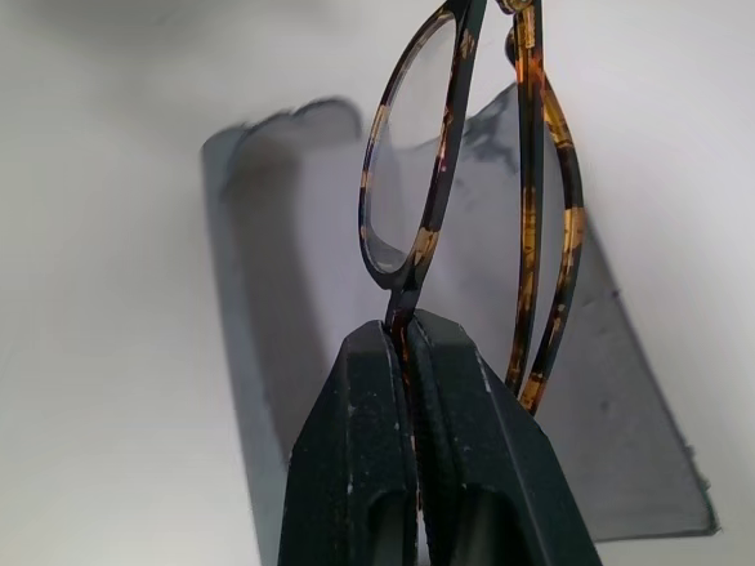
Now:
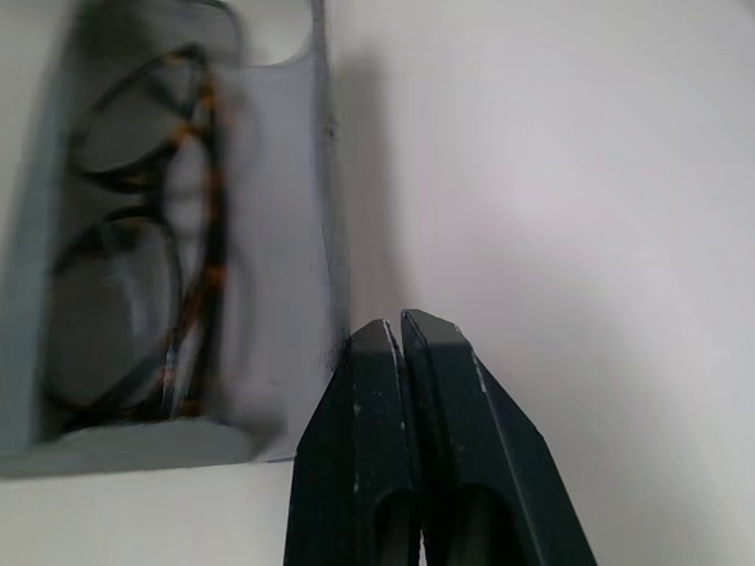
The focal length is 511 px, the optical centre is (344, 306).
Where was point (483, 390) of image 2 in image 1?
on the gripper
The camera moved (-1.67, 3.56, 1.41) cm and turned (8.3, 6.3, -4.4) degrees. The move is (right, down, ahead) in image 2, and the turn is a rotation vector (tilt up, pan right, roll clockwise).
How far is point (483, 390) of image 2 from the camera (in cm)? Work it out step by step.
In image 1: it moves with the camera, so can't triangulate
Depth by eye ≈ 6.8 cm
